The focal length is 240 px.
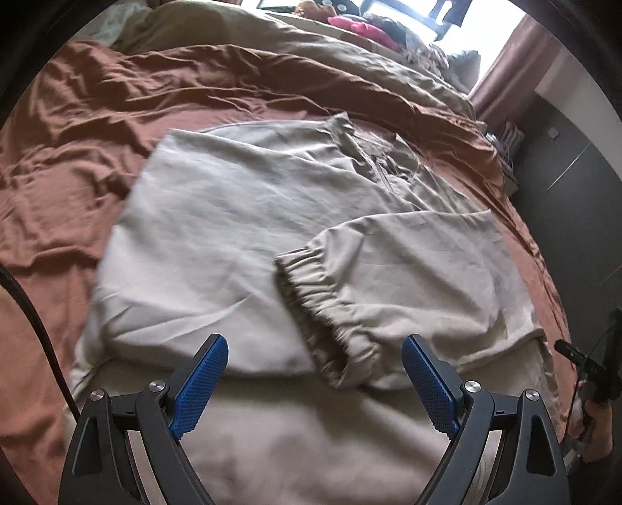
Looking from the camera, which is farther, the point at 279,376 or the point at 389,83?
the point at 389,83

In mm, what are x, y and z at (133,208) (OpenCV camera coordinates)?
(-164, -57, 171)

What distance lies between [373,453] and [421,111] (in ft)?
2.324

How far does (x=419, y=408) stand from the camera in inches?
6.49

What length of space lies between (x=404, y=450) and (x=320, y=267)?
16.5 cm

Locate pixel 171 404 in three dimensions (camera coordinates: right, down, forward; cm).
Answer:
(-4.7, 4.5, 6.1)

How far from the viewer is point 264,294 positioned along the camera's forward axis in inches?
7.12

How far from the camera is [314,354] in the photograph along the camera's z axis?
0.160 meters

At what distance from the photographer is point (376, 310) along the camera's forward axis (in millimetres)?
171

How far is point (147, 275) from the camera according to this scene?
15.1cm

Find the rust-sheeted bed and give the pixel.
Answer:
(70, 128)

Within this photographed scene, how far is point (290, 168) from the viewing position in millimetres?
268

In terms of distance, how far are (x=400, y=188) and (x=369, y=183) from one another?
0.083m

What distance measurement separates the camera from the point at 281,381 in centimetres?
15.2

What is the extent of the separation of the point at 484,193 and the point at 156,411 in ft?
2.448

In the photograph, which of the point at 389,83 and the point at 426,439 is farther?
the point at 389,83

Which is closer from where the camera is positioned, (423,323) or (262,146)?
(423,323)

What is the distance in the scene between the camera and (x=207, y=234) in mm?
193
